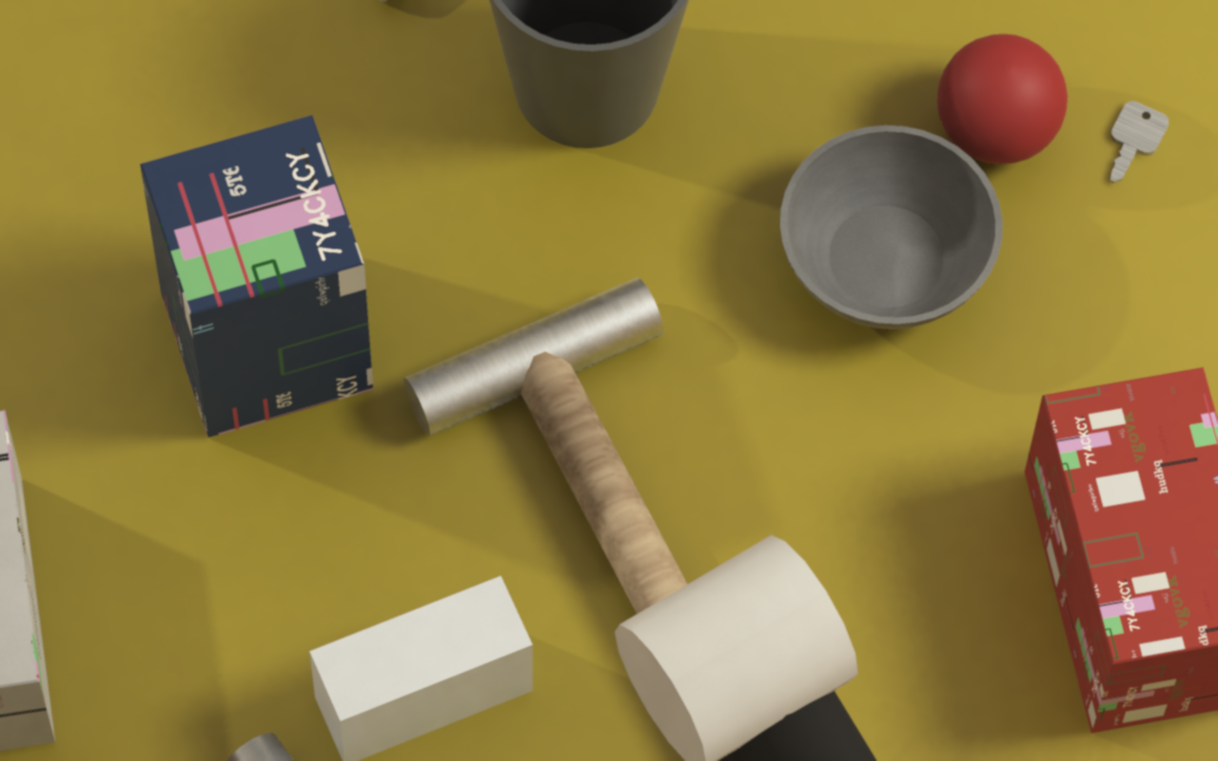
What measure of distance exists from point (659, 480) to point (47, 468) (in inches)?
10.23

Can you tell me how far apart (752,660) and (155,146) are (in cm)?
63.2

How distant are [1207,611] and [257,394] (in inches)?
16.04

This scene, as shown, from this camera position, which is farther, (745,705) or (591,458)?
(591,458)

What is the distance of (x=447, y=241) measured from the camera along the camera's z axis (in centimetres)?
204.0

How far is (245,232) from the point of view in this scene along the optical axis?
1.904m

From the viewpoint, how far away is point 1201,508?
1.905 metres

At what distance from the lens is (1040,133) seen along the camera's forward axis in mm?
2023

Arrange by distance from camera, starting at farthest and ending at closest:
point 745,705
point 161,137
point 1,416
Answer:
point 161,137, point 1,416, point 745,705

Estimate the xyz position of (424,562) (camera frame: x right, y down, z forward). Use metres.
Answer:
(-0.077, 0.077, 1.976)

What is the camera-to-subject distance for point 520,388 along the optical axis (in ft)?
6.535

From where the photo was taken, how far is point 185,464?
1.993 meters

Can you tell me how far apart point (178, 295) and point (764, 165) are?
0.287 m

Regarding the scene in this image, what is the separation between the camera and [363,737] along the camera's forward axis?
1918 mm

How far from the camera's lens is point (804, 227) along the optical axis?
202.8 cm

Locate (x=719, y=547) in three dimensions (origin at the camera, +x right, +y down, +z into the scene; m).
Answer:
(0.047, 0.070, 1.981)

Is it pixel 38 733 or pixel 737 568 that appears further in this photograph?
pixel 38 733
